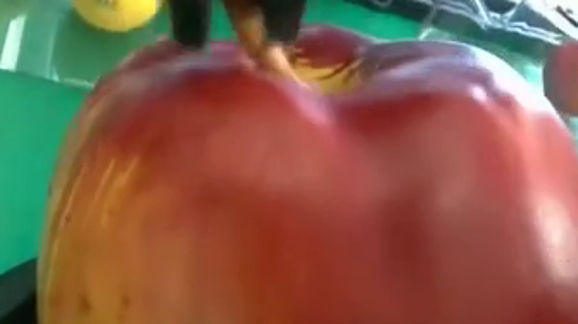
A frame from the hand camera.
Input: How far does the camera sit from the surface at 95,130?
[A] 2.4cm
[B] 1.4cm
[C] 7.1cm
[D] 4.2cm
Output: C
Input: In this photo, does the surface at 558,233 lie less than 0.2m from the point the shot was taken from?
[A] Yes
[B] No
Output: A
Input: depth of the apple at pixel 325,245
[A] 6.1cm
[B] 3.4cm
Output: A
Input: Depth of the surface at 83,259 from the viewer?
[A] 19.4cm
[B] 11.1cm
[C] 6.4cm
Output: C
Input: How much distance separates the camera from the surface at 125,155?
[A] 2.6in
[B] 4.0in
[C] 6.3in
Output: A
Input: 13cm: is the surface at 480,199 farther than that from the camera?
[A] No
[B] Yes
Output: A
